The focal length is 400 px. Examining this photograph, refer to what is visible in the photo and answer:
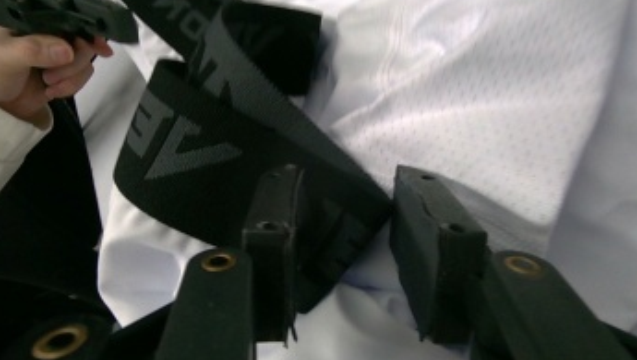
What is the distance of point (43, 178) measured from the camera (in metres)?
0.459

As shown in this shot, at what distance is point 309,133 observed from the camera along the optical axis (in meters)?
0.123

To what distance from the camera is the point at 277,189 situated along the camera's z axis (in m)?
0.093

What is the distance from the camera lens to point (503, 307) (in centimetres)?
6.3

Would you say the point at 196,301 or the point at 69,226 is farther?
the point at 69,226

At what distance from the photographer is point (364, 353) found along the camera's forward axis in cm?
11.0

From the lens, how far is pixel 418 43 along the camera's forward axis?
157 mm

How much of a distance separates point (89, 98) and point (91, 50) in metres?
0.154

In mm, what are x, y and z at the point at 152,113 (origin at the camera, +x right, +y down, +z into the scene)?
(-59, -24, 139)

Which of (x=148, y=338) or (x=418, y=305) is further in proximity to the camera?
(x=418, y=305)

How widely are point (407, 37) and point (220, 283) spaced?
0.443 feet

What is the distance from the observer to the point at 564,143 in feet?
0.303

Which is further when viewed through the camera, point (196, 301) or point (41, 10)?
point (41, 10)

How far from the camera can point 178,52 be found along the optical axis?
22.5cm

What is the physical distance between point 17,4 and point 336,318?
0.271 m

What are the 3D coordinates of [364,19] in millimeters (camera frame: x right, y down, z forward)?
(22, -76, 188)

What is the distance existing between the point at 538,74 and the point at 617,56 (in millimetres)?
33

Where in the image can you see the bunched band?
(220, 132)
